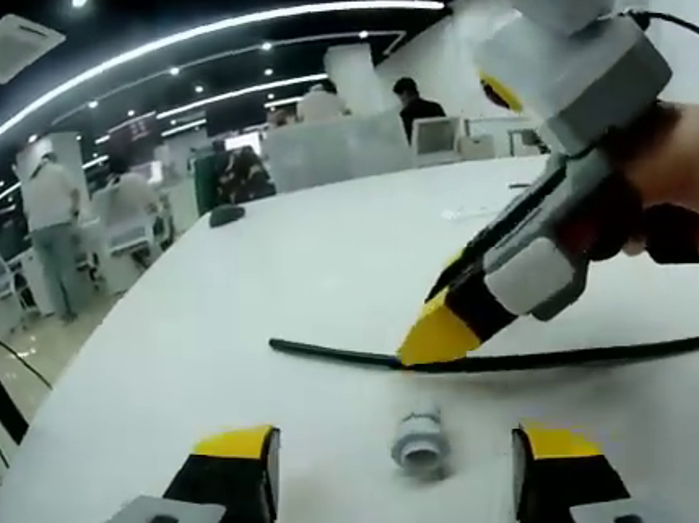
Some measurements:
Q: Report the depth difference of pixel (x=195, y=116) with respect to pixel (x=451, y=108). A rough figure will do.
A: Depth-wise, pixel (x=195, y=116) exceeds pixel (x=451, y=108) by 3 feet.
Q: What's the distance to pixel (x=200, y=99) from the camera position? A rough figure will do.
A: The estimated depth of pixel (x=200, y=99) from the camera is 17 feet.
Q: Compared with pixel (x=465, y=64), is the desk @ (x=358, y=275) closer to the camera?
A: yes
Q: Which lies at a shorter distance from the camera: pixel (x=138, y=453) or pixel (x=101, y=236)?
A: Between pixel (x=138, y=453) and pixel (x=101, y=236), the one that comes first in depth is pixel (x=138, y=453).
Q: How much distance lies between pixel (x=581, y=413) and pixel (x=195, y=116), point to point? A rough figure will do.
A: Measured in 3D, the distance from pixel (x=581, y=413) to pixel (x=195, y=116) is 21 feet.
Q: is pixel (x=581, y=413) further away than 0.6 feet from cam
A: no
